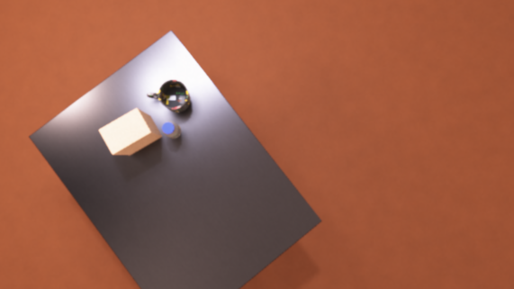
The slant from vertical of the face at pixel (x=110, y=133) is 90 deg.
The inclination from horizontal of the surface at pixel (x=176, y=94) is 0 deg.
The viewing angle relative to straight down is 5 deg.
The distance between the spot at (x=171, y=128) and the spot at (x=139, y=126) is 0.092 m.
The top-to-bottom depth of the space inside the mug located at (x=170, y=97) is 0.085 m.
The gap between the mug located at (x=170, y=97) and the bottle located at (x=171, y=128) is 0.031 m.
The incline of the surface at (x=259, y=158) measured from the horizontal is 0 deg.
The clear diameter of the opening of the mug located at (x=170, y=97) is 0.073 m.
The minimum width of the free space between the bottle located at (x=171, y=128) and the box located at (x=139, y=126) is 0.015 m.
